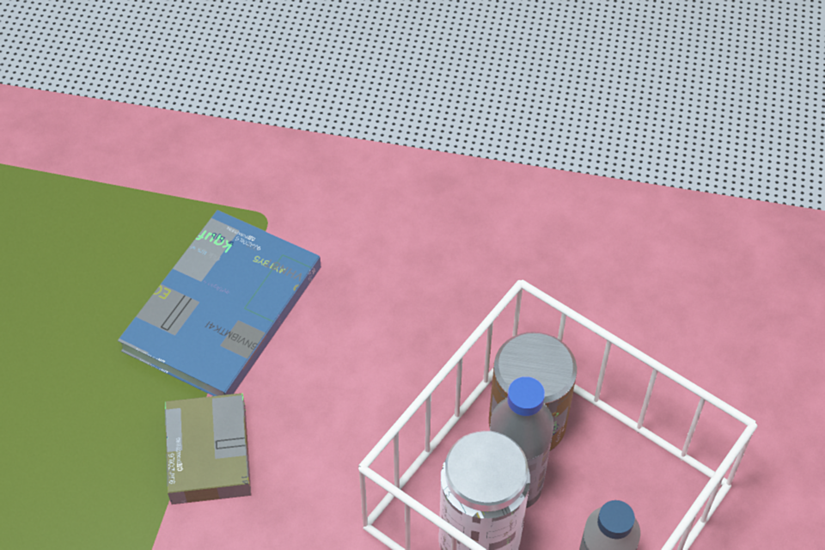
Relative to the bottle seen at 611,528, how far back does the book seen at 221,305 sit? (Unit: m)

0.21 metres

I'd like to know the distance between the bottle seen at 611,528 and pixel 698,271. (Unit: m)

0.36 metres

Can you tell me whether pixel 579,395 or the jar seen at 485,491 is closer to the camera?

the jar seen at 485,491

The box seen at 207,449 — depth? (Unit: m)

1.28 metres

